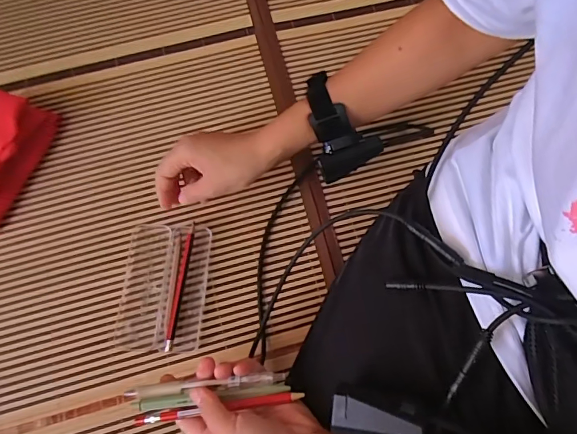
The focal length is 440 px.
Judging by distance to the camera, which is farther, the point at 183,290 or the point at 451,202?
the point at 183,290

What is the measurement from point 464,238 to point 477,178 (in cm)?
5.3

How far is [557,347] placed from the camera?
29.6 centimetres

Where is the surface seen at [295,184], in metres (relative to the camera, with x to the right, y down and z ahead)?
(0.009, -0.038, 0.518)

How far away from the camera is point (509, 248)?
0.33m

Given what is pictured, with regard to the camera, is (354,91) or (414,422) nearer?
(414,422)

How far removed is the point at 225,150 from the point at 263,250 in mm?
126

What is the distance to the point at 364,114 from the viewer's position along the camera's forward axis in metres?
0.43

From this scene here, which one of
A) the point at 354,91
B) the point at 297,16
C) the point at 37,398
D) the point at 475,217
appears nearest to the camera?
the point at 475,217

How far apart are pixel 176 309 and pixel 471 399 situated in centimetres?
30.7

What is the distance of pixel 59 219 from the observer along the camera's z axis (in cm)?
53.2

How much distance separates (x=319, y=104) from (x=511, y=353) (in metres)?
0.27

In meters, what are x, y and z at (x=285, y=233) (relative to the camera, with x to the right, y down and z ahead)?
(-0.002, 0.019, 0.506)

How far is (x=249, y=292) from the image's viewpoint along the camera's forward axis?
0.49m

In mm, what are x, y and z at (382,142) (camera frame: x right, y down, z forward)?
(100, -79, 460)

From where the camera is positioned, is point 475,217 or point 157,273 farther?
point 157,273

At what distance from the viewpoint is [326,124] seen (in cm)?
42.3

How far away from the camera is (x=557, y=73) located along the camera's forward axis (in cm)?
25.9

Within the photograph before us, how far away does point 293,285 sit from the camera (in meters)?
0.49

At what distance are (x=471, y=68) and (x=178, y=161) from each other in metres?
0.29

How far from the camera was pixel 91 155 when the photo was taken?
1.816ft

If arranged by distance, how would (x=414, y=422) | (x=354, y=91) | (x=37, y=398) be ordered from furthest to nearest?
(x=37, y=398) > (x=354, y=91) > (x=414, y=422)
